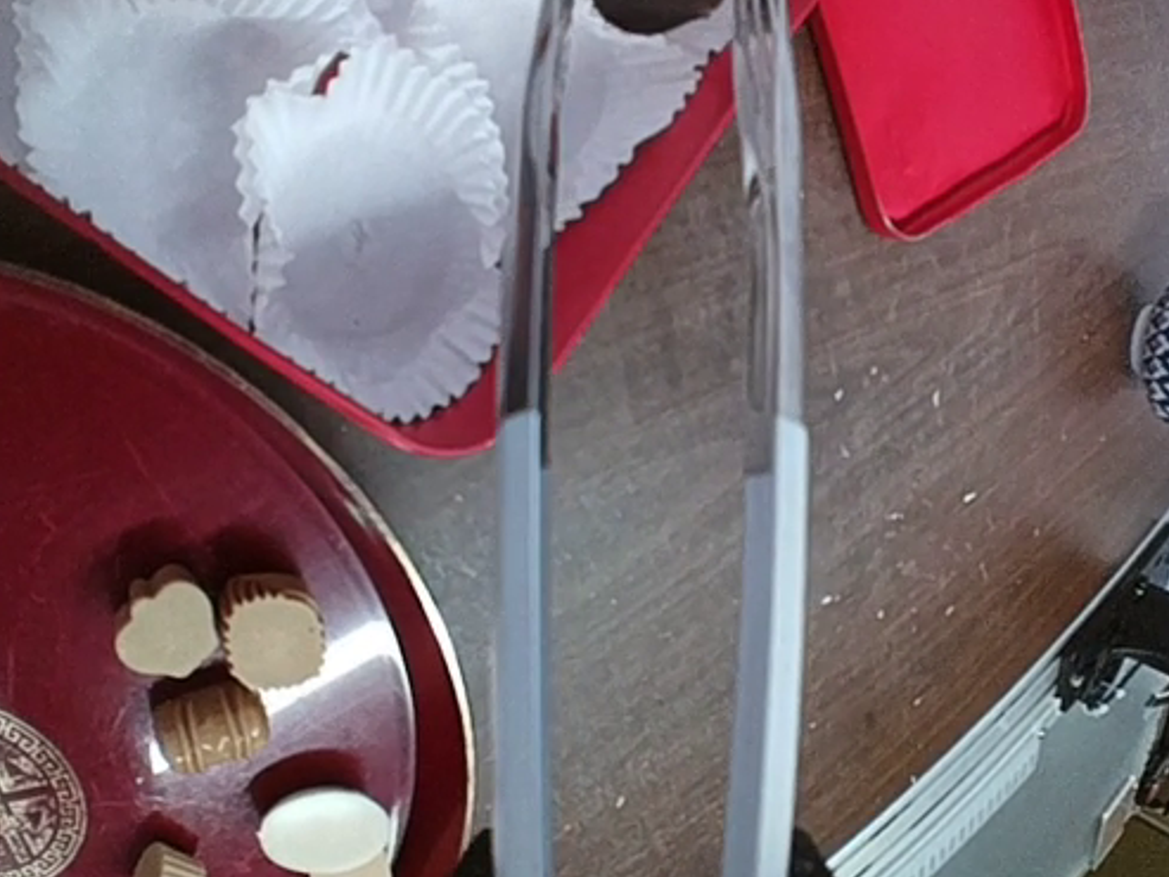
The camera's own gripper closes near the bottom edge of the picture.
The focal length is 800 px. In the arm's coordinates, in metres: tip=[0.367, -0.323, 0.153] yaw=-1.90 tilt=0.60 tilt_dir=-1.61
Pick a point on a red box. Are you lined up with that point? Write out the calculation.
Red box: at (596, 247)
Spot straight below the gripper: (366, 554)
Error right in the picture ≈ 0.052 m
Error up in the picture ≈ 0.074 m
Picture right, in the arm's axes = (cos(yaw), sin(yaw)) = (cos(-1.90), sin(-1.90)) = (-0.323, -0.946)
Picture up, in the arm's axes = (-sin(yaw), cos(yaw)) = (0.946, -0.323)
Move = error right × picture right + error up × picture up = 0.052 × (-0.323, -0.946) + 0.074 × (0.946, -0.323) = (0.053, -0.073) m
Goal = tip + move = (0.367, -0.323) + (0.053, -0.073) = (0.420, -0.396) m
Distance to move = √(0.053² + (-0.073)²) = 0.090 m
Lined up (within 0.02 m)? 0.090 ≥ 0.02, so no
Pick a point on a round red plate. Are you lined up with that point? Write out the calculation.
Round red plate: at (48, 453)
Spot straight below the gripper: (366, 554)
Error right in the picture ≈ -0.077 m
Error up in the picture ≈ 0.035 m
Picture right, in the arm's axes = (cos(yaw), sin(yaw)) = (cos(-1.90), sin(-1.90)) = (-0.323, -0.946)
Picture up, in the arm's axes = (-sin(yaw), cos(yaw)) = (0.946, -0.323)
Move = error right × picture right + error up × picture up = -0.077 × (-0.323, -0.946) + 0.035 × (0.946, -0.323) = (0.058, 0.062) m
Goal = tip + move = (0.367, -0.323) + (0.058, 0.062) = (0.425, -0.261) m
Distance to move = √(0.058² + 0.062²) = 0.085 m
Lined up (within 0.02 m)? 0.085 ≥ 0.02, so no
